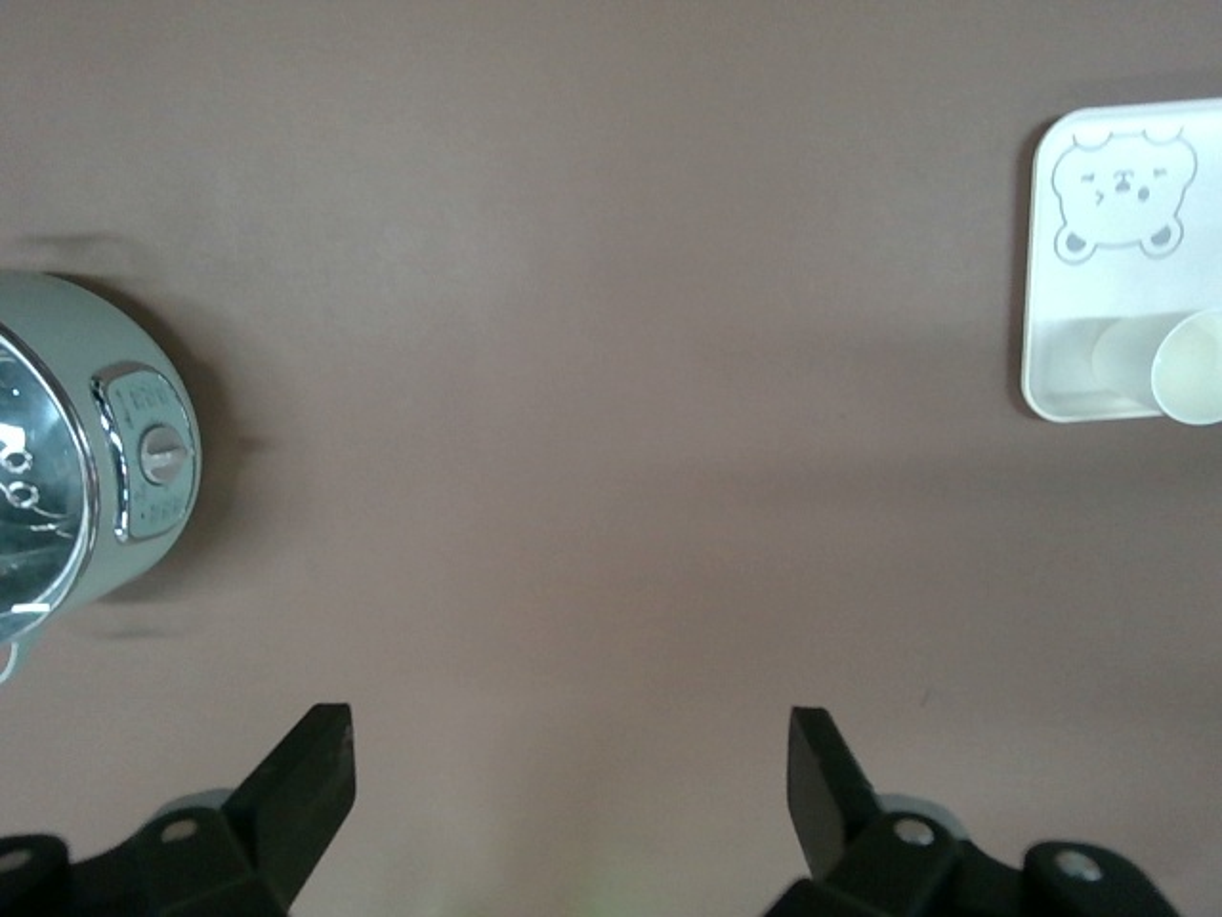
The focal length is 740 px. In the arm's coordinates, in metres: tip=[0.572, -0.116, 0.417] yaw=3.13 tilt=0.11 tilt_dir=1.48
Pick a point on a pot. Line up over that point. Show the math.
Pot: at (86, 480)
Spot straight below the gripper: (608, 441)
Gap right in the image ≈ -0.318 m
Gap up in the image ≈ 0.004 m
Image right, in the arm's axes = (cos(yaw), sin(yaw)) = (cos(3.13), sin(3.13)) = (-1.000, 0.012)
Image up, in the arm's axes = (-sin(yaw), cos(yaw)) = (-0.012, -1.000)
Move = gap right * image right + gap up * image up = -0.318 * (-1.000, 0.012) + 0.004 * (-0.012, -1.000) = (0.318, -0.008) m
Goal = tip + move = (0.572, -0.116) + (0.318, -0.008) = (0.890, -0.124) m
Distance to move = sqrt(0.318^2 + (-0.008)^2) = 0.318 m
Lined up before the move (within 0.02 m)? 0.318 >= 0.02, so no
